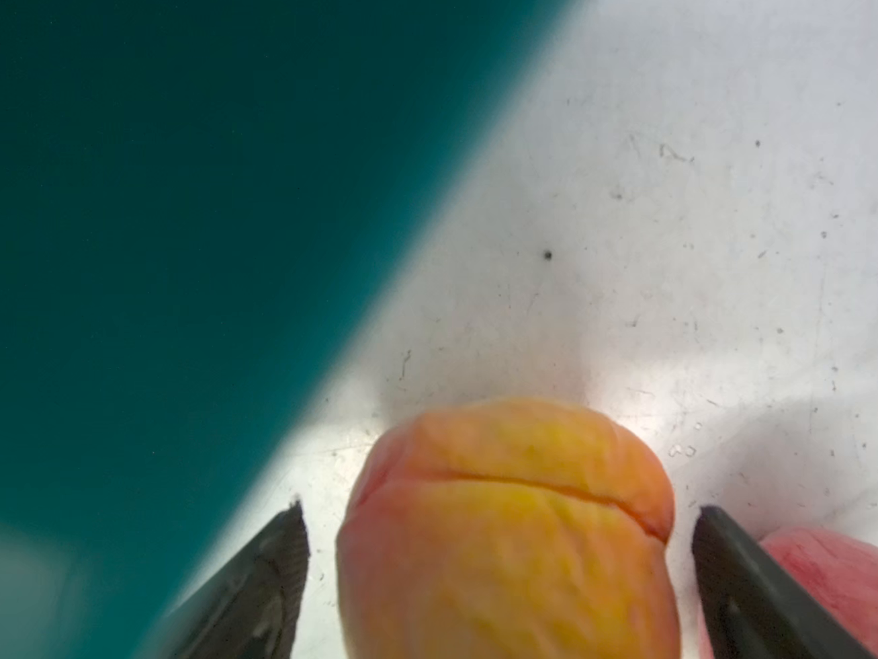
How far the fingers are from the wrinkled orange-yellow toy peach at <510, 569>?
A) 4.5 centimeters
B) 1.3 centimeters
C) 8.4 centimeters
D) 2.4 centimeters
D
